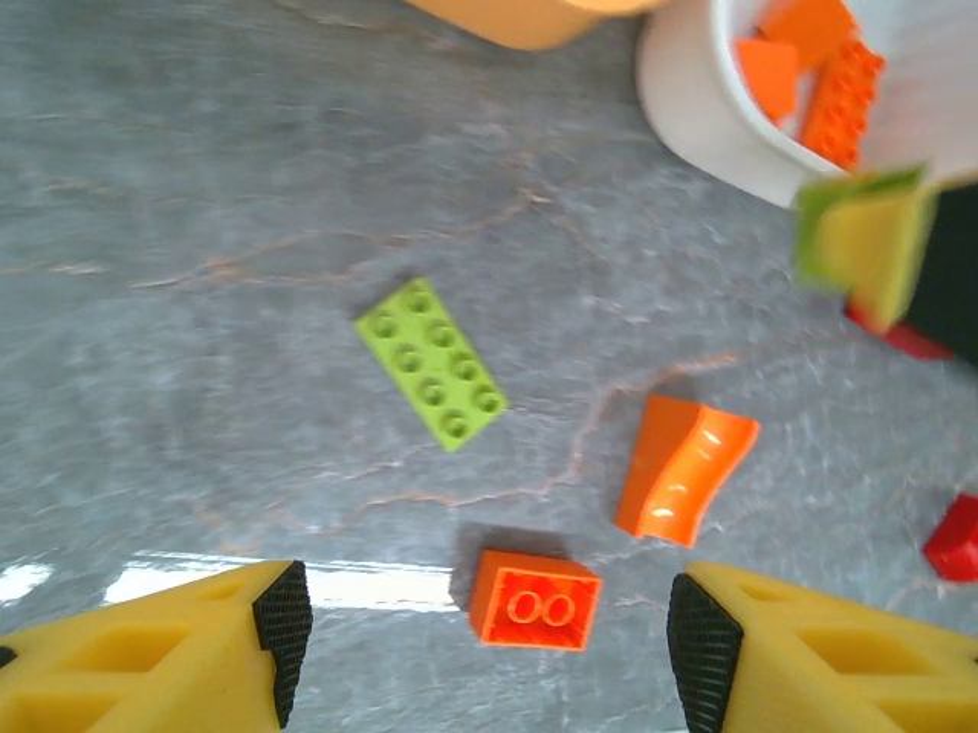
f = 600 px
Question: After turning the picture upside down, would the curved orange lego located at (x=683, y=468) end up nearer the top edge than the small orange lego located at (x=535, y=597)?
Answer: No

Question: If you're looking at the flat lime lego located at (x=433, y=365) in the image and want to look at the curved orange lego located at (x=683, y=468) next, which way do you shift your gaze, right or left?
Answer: Right

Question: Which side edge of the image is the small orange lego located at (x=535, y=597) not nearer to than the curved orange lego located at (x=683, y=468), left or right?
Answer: Right

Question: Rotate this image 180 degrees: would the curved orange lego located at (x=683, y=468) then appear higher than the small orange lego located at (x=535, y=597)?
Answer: No

